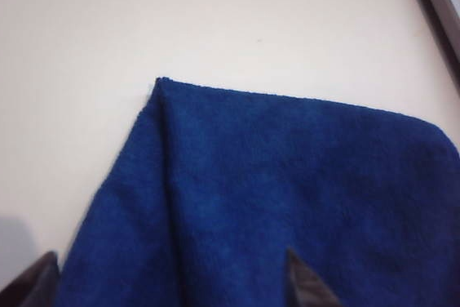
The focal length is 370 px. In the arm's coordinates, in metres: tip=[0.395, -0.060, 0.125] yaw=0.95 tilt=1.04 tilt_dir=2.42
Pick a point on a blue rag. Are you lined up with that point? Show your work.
Blue rag: at (225, 180)
Going straight down, the gripper lands at: (150, 292)
Gap right in the image ≈ 0.032 m
Gap up in the image ≈ 0.053 m
Image right, in the arm's axes = (cos(yaw), sin(yaw)) = (cos(0.95), sin(0.95)) = (0.582, 0.813)
Image up, in the arm's axes = (-sin(yaw), cos(yaw)) = (-0.813, 0.582)
Move = gap right × image right + gap up × image up = 0.032 × (0.582, 0.813) + 0.053 × (-0.813, 0.582) = (-0.024, 0.057) m
New position = tip + move = (0.395, -0.060) + (-0.024, 0.057) = (0.371, -0.003) m
Distance to move = √((-0.024)² + 0.057²) = 0.062 m
Lined up (within 0.02 m)? 0.062 ≥ 0.02, so no
